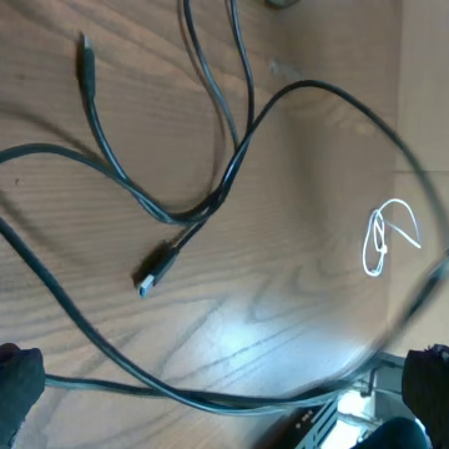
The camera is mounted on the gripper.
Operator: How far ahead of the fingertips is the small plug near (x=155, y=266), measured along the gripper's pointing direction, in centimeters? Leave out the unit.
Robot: 18.5
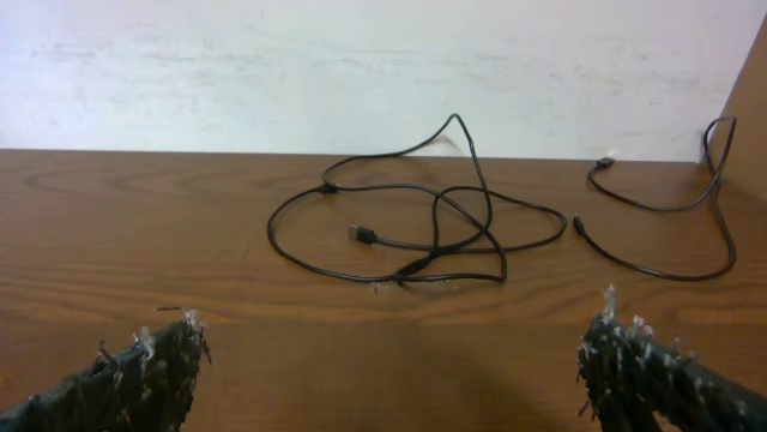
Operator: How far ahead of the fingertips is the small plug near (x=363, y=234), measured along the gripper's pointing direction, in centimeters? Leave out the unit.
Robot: 30.0
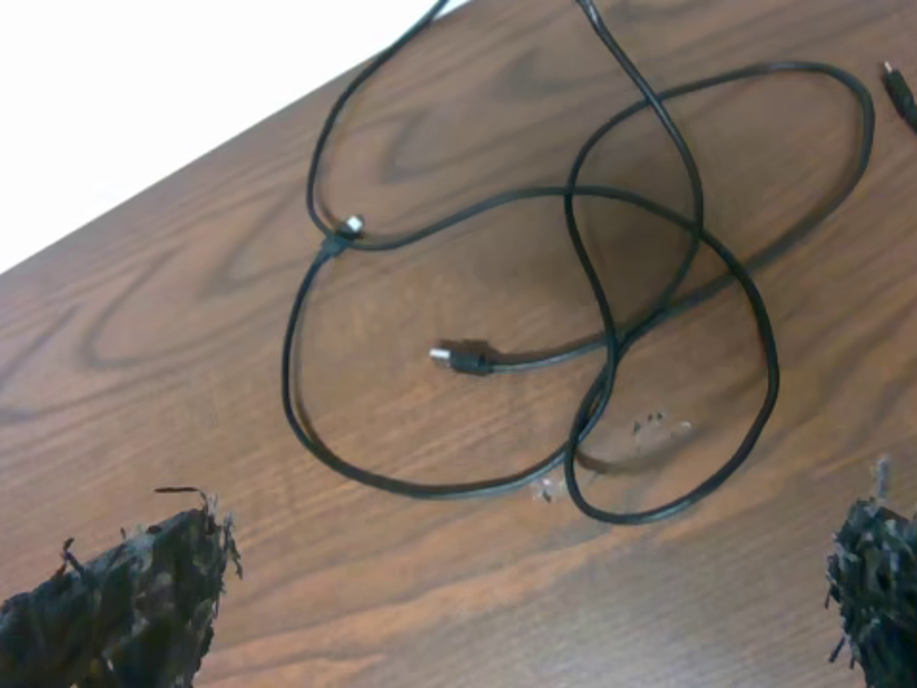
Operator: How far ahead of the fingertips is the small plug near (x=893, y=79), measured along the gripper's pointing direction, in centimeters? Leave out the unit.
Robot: 26.1
